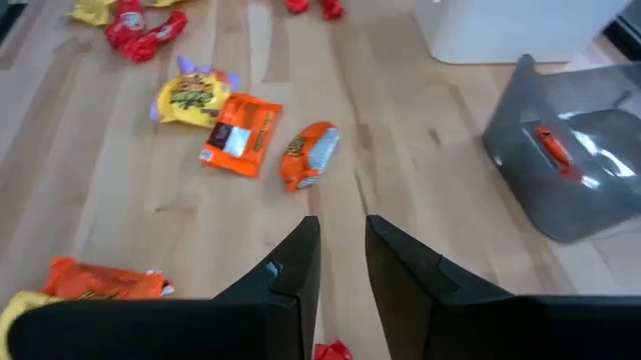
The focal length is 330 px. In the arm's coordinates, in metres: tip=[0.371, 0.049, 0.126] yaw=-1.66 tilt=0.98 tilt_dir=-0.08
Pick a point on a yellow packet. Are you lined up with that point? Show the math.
Yellow packet: pixel (27, 299)
Going straight down, the gripper lands at: (335, 321)
Error right in the picture ≈ -0.190 m
Error up in the picture ≈ 0.006 m
Picture right, in the arm's axes = (cos(yaw), sin(yaw)) = (cos(-1.66), sin(-1.66)) = (-0.089, -0.996)
Picture up, in the arm's axes = (-sin(yaw), cos(yaw)) = (0.996, -0.089)
Move = error right × picture right + error up × picture up = -0.190 × (-0.089, -0.996) + 0.006 × (0.996, -0.089) = (0.023, 0.189) m
Goal = tip + move = (0.371, 0.049) + (0.023, 0.189) = (0.394, 0.238) m
Distance to move = √(0.023² + 0.189²) = 0.190 m
Lined up (within 0.02 m)? 0.190 ≥ 0.02, so no
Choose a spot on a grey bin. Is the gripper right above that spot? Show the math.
Grey bin: pixel (579, 200)
Going straight down, the gripper lands at: (335, 321)
Error right in the picture ≈ 0.163 m
Error up in the picture ≈ 0.066 m
Picture right, in the arm's axes = (cos(yaw), sin(yaw)) = (cos(-1.66), sin(-1.66)) = (-0.089, -0.996)
Picture up, in the arm's axes = (-sin(yaw), cos(yaw)) = (0.996, -0.089)
Move = error right × picture right + error up × picture up = 0.163 × (-0.089, -0.996) + 0.066 × (0.996, -0.089) = (0.051, -0.168) m
Goal = tip + move = (0.371, 0.049) + (0.051, -0.168) = (0.422, -0.119) m
Distance to move = √(0.051² + (-0.168)²) = 0.176 m
Lined up (within 0.02 m)? 0.176 ≥ 0.02, so no
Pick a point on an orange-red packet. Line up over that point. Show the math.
Orange-red packet: pixel (234, 149)
Going straight down, the gripper lands at: (335, 321)
Error right in the picture ≈ -0.082 m
Error up in the picture ≈ 0.130 m
Picture right, in the arm's axes = (cos(yaw), sin(yaw)) = (cos(-1.66), sin(-1.66)) = (-0.089, -0.996)
Picture up, in the arm's axes = (-sin(yaw), cos(yaw)) = (0.996, -0.089)
Move = error right × picture right + error up × picture up = -0.082 × (-0.089, -0.996) + 0.130 × (0.996, -0.089) = (0.137, 0.070) m
Goal = tip + move = (0.371, 0.049) + (0.137, 0.070) = (0.508, 0.119) m
Distance to move = √(0.137² + 0.070²) = 0.154 m
Lined up before moving (within 0.02 m)? 0.154 ≥ 0.02, so no
